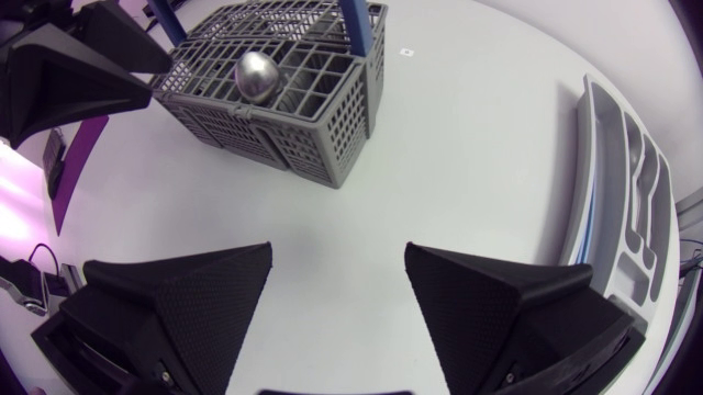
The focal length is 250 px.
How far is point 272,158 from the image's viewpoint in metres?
0.241

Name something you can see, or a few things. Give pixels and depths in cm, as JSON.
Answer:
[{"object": "spoon", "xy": [255, 75], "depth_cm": 13.9}]

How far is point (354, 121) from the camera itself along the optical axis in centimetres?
20.4

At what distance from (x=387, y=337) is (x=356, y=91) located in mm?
212

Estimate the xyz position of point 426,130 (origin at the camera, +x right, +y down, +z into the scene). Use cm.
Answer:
(9.5, -6.1, 26.4)

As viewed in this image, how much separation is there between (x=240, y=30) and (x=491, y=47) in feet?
1.193

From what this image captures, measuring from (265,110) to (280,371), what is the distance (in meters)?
0.237

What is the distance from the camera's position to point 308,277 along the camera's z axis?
0.225 meters

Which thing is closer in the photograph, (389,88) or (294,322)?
(294,322)

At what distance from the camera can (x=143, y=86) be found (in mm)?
81

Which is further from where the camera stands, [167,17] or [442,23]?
[442,23]

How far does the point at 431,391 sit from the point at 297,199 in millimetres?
243

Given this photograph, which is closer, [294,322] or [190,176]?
[294,322]

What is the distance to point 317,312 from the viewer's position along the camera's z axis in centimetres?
21.2

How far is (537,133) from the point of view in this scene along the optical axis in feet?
0.802

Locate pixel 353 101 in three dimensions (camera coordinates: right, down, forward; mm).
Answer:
(9, -64, 186)

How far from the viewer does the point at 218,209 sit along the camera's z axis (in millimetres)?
263

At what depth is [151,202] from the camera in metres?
0.281
